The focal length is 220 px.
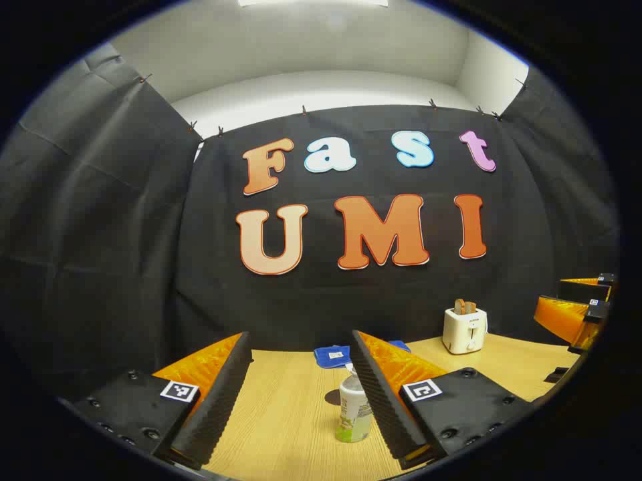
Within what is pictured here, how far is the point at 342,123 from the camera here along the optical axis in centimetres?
98.2

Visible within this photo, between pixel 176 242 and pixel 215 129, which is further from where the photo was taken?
pixel 215 129

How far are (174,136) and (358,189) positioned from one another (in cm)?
104.6

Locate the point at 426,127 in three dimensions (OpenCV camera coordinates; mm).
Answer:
(588, -689, 902)

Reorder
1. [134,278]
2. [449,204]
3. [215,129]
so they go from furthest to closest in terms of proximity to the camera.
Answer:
[215,129] > [449,204] > [134,278]

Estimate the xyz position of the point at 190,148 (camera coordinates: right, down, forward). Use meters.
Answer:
(-0.773, -0.646, 1.008)

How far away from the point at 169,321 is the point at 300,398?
0.622 metres

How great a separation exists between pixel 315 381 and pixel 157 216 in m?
0.917

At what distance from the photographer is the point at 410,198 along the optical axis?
2.657 feet

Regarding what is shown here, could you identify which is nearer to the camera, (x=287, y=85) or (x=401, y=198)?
(x=401, y=198)

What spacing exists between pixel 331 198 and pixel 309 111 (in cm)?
75.7

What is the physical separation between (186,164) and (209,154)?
15.8cm

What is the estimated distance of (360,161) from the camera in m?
0.892

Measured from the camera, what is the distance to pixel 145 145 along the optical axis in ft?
2.069

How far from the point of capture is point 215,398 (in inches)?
2.26

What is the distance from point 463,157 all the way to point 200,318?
60.08 inches

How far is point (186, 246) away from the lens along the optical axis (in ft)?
2.707

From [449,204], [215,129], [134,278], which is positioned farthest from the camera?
[215,129]

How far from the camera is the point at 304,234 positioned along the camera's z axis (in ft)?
2.690

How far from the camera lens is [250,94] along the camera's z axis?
1287 millimetres

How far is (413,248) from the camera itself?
2.546 ft

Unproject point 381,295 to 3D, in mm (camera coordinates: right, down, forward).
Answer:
(232, 233, 761)

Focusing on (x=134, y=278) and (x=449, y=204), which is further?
(x=449, y=204)
